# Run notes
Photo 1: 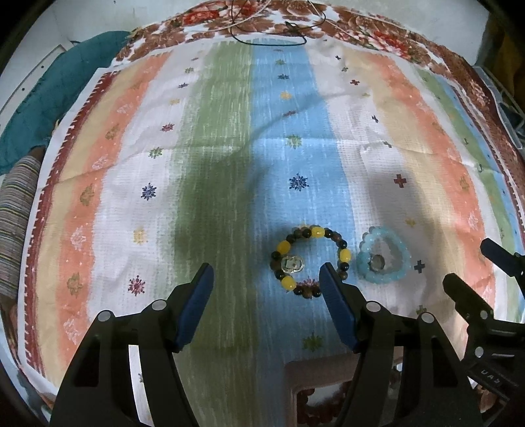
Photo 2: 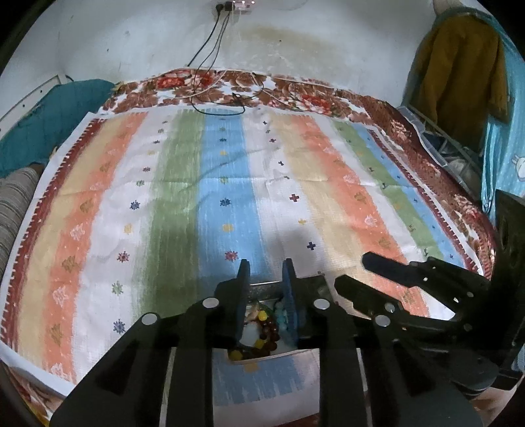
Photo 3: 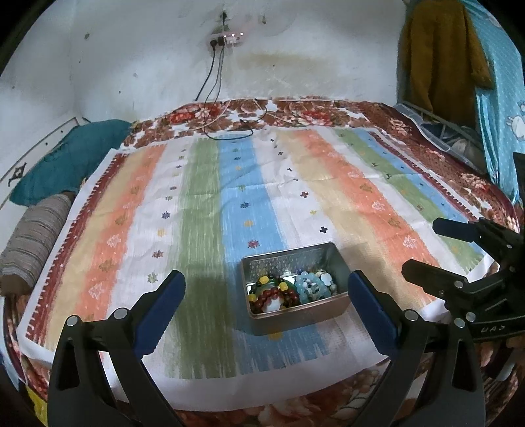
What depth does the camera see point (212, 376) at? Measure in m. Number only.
0.188
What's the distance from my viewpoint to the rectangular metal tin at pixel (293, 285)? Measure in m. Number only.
0.299
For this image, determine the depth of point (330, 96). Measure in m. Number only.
1.023
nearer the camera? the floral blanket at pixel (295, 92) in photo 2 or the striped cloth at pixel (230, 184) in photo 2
striped cloth
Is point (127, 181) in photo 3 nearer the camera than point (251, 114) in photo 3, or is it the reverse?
point (127, 181) in photo 3
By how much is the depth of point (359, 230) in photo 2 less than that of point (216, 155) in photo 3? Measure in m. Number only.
0.226
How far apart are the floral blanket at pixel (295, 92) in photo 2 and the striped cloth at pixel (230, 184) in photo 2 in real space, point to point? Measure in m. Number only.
0.678
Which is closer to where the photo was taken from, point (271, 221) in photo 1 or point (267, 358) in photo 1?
point (267, 358) in photo 1
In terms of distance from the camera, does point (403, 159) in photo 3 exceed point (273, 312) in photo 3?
yes
